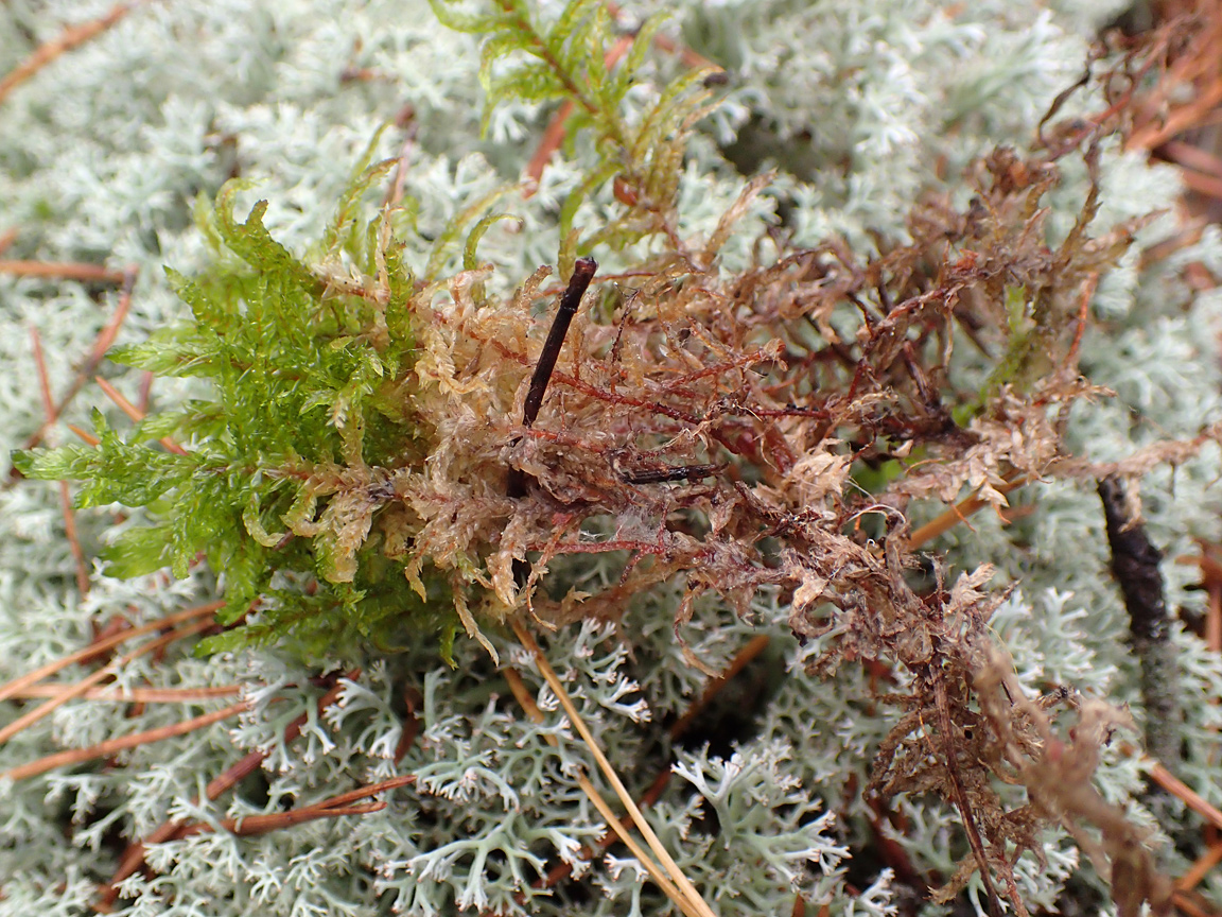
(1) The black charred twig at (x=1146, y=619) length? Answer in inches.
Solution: ~0.9 inches
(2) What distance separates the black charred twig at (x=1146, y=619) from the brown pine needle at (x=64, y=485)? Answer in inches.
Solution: ~3.7 inches
